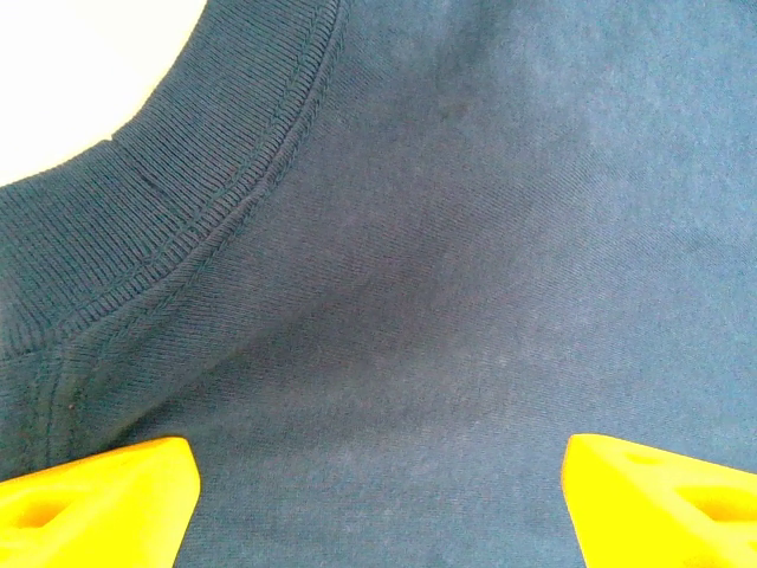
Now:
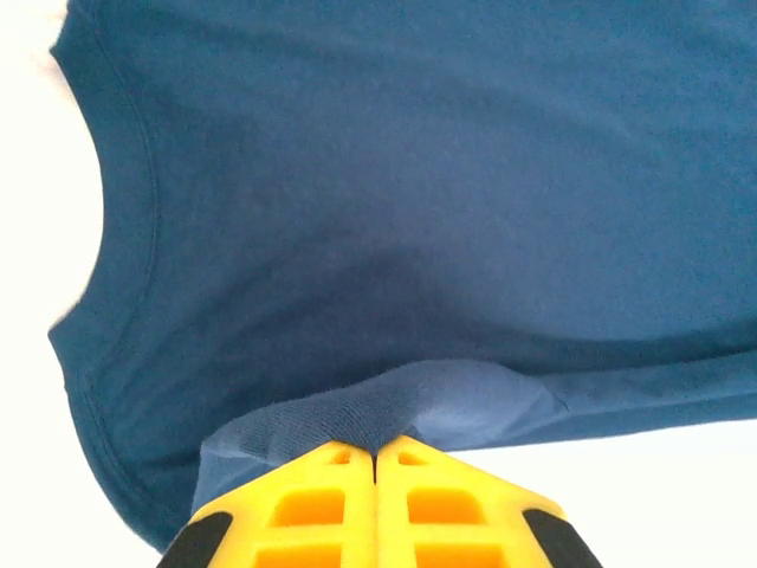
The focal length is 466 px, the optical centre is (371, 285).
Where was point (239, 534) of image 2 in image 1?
on the gripper
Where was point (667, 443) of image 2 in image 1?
out of view
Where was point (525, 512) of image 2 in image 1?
on the gripper
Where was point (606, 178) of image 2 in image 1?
out of view
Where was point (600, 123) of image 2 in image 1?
out of view
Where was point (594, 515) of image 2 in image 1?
out of view
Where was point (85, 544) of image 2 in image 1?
out of view
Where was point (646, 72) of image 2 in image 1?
out of view
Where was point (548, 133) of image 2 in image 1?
out of view
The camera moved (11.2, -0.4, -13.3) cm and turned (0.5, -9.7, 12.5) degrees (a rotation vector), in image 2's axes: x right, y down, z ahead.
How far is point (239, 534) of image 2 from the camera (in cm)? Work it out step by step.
In image 1: it moves with the camera, so can't triangulate
Depth ≈ 5.9 cm
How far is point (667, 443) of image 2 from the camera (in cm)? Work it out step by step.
In image 1: out of view, so can't triangulate
Depth ≈ 33.0 cm
